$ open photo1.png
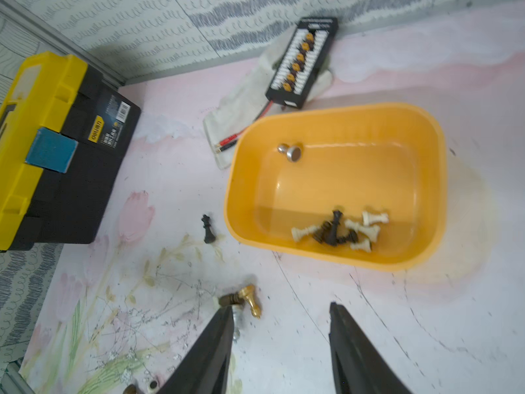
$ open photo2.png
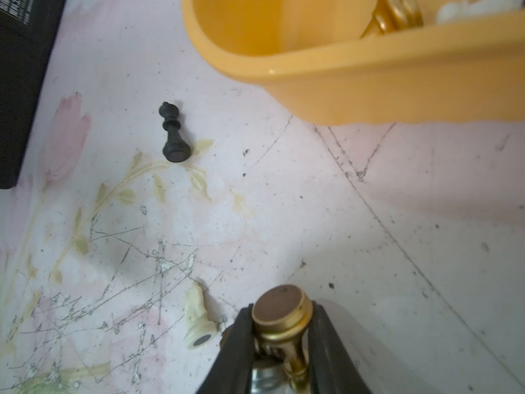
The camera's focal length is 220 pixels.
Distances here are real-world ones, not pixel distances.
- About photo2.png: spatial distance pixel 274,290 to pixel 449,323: 70 mm
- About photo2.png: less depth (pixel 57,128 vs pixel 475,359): pixel 475,359
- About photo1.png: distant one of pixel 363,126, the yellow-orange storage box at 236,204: the yellow-orange storage box at 236,204
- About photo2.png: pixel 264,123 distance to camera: 138 mm
